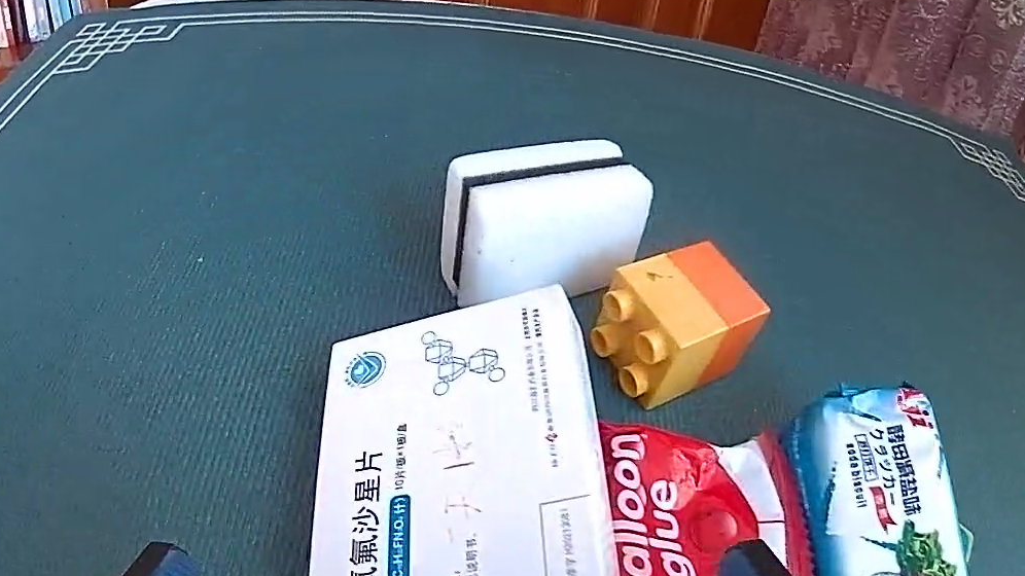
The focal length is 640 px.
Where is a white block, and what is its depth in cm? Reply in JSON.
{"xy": [556, 213], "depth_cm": 17.5}
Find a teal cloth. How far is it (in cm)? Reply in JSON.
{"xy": [70, 352], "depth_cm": 17.9}
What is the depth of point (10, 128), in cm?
26.0
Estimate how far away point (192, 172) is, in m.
0.239
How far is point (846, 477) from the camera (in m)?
0.135
